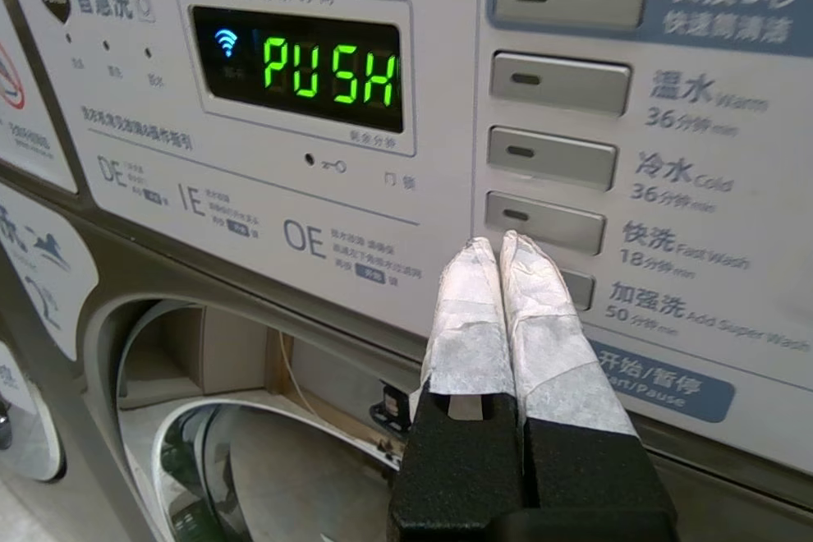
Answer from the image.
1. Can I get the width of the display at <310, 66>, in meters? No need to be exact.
roughly 0.03 m
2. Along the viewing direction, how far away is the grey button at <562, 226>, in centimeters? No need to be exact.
Estimated at 13 cm.
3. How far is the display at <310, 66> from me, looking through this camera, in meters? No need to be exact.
It's about 0.14 m away.
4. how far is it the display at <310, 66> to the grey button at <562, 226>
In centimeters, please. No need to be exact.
I get 8 cm.
